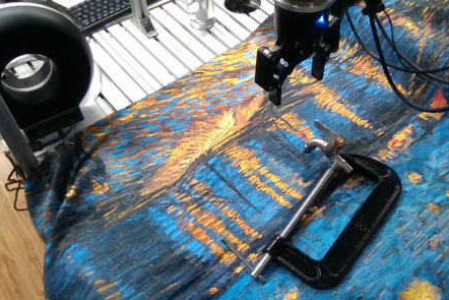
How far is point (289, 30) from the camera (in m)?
0.634
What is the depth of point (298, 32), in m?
0.631
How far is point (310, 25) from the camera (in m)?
0.625
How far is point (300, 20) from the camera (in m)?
0.619
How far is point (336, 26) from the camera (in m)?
0.701
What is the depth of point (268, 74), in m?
0.663
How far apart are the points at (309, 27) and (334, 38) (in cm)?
10.0
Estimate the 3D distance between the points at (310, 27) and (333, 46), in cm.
10.9
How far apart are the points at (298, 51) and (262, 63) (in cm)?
5.4
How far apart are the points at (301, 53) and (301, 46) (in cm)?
1.0
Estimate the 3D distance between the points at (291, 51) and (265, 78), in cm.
5.3
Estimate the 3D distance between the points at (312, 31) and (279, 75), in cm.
8.3
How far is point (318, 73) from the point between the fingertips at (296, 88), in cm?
4.6
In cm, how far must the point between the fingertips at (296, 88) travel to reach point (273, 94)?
5.8
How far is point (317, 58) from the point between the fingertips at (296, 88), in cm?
5.8
